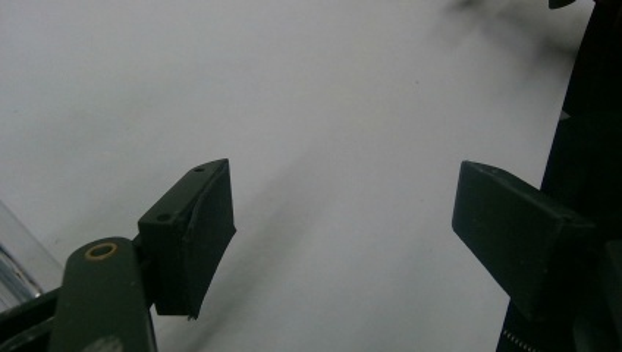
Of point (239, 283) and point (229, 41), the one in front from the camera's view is point (239, 283).
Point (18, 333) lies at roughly 5.7 cm from the camera.
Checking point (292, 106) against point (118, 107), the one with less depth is point (118, 107).
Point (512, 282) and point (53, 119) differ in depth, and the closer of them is point (512, 282).
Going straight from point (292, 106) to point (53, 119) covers 11.9 cm.
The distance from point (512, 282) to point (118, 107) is 17.9 cm.
